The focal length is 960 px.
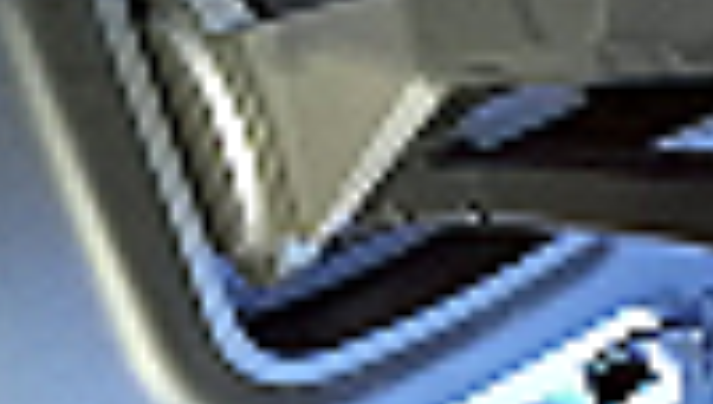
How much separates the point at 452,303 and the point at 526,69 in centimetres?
21.0

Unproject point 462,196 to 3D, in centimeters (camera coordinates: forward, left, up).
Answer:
(28.4, -3.1, 0.2)

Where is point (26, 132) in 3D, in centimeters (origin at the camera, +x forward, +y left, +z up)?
(37.4, 13.2, 2.8)

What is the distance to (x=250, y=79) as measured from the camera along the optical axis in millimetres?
316

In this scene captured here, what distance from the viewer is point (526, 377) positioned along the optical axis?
468 mm

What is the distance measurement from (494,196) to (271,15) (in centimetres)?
10.5

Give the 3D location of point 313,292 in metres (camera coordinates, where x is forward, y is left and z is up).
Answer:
(0.447, 0.020, -0.041)

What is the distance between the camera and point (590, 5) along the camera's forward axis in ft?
0.699

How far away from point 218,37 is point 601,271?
0.251 meters

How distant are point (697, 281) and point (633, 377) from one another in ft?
0.207

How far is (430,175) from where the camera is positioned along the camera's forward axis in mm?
288

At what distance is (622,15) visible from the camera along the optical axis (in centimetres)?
20.8

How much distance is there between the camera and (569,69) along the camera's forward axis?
0.221m

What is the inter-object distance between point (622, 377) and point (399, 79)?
284mm

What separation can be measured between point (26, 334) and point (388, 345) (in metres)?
0.149

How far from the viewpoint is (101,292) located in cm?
38.1

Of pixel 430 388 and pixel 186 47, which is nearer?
pixel 186 47

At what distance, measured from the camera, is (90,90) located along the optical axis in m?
0.368

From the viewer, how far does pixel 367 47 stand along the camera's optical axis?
271mm
